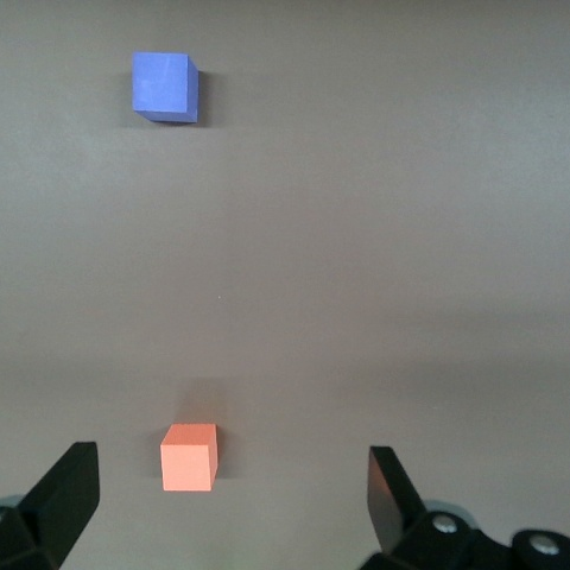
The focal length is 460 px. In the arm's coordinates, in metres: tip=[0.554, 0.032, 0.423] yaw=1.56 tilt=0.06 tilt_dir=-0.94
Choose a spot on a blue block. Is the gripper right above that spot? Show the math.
Blue block: at (165, 77)
Where the gripper would land: (270, 283)
Error right in the image ≈ -0.109 m
Error up in the image ≈ 0.236 m
Image right, in the arm's axes = (cos(yaw), sin(yaw)) = (cos(1.56), sin(1.56)) = (0.011, 1.000)
Image up, in the arm's axes = (-sin(yaw), cos(yaw)) = (-1.000, 0.011)
Move = error right * image right + error up * image up = -0.109 * (0.011, 1.000) + 0.236 * (-1.000, 0.011) = (-0.237, -0.106) m
Goal = tip + move = (0.554, 0.032) + (-0.237, -0.106) = (0.317, -0.074) m
Distance to move = sqrt((-0.237)^2 + (-0.106)^2) = 0.260 m
Lined up (within 0.02 m)? 0.260 >= 0.02, so no
